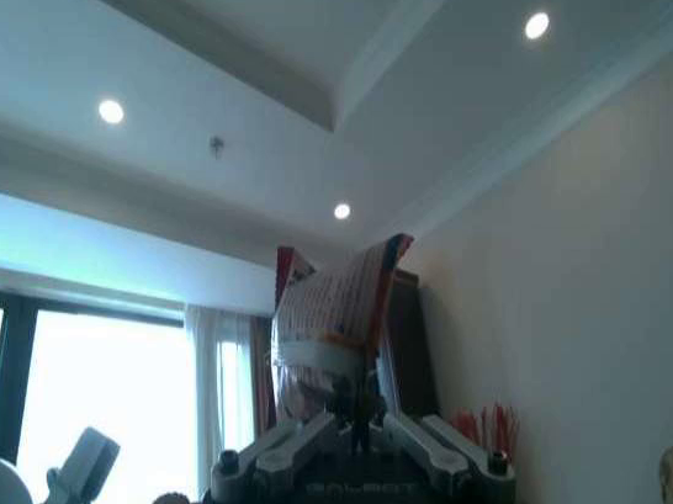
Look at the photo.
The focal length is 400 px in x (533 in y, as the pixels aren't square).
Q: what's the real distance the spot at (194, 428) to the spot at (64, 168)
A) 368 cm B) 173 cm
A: B
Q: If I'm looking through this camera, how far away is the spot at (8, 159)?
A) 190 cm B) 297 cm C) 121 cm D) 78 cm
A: A
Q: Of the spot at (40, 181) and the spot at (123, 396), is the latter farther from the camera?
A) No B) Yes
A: B
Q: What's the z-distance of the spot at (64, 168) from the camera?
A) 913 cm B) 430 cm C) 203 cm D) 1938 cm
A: C
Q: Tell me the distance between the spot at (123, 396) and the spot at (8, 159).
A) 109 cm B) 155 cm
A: B
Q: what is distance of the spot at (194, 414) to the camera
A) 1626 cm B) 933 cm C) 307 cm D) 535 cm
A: C
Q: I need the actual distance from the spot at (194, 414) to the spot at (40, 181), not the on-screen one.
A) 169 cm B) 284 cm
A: A
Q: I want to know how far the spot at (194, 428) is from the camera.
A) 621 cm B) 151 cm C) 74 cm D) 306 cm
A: D
